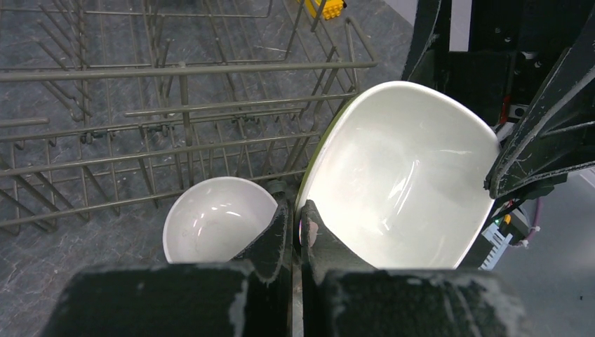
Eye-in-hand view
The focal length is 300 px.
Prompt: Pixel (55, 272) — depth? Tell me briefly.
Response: About 32.1cm.

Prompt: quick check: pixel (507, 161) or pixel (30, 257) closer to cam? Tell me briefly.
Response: Pixel (507, 161).

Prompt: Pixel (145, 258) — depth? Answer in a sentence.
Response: I'd say 34.9cm.

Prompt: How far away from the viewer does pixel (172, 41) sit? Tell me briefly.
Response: Maybe 51.1cm.

